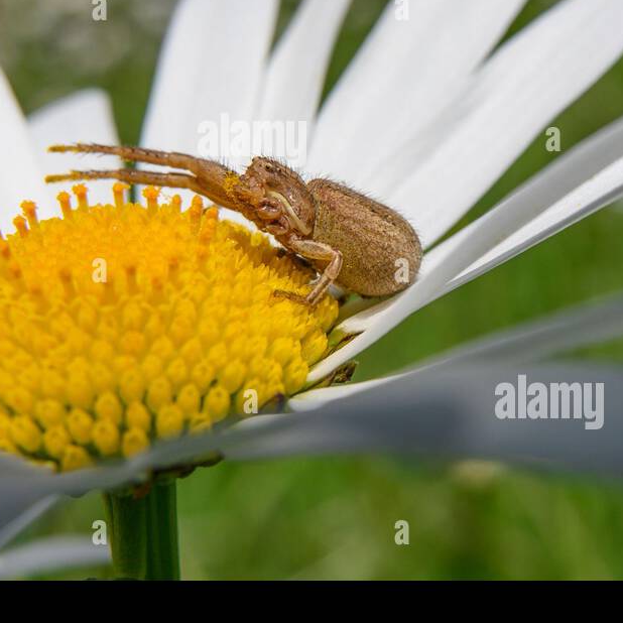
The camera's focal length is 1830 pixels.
Question: Estimate how far from the lens the yellow flower center is. Measure in inches.
Answer: 2.1

Question: At what distance from the camera does the spider appear? Measure in inches.
Answer: 2.4

Question: What's the z-distance of the white petal at (619, 450) from the camera? Measure in inches.
Answer: 1.6

Question: Give me the depth of pixel (264, 99). Measure in inches.
Answer: 2.8

Question: What distance separates the white petal at (619, 450) from the spider at (285, 215)? Measure in inches.
Answer: 0.9

Question: What distance separates pixel (83, 387) from the camera? Measure in inches.
Answer: 2.1

